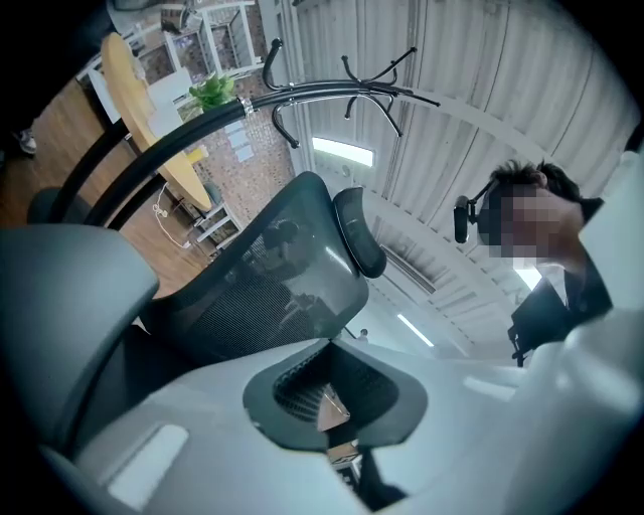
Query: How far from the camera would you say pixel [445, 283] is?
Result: That's 222.9 centimeters.
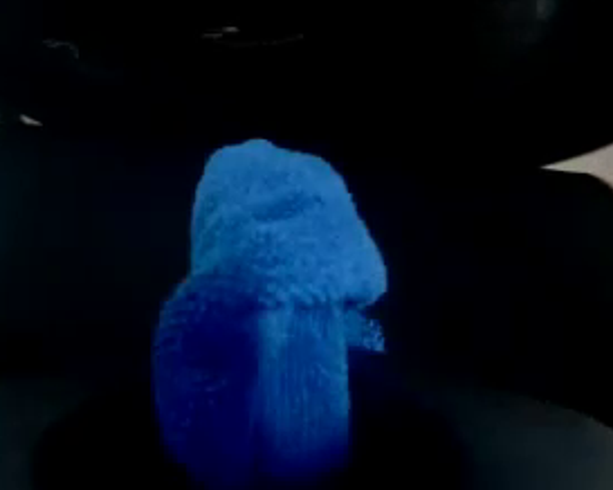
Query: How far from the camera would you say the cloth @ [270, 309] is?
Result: That's 7.1 centimeters.
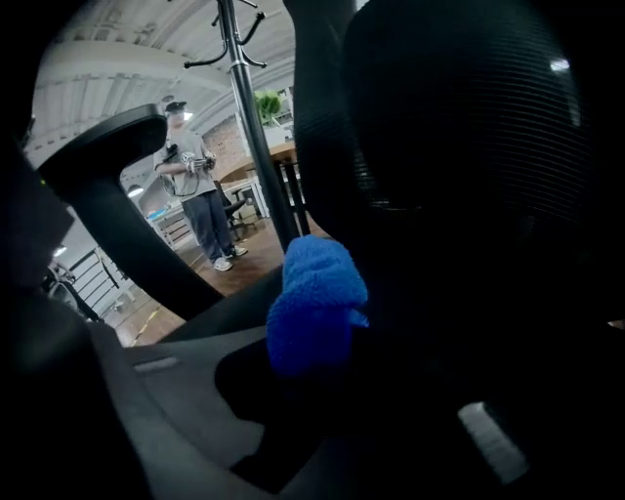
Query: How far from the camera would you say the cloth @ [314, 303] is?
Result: That's 6.3 centimeters.
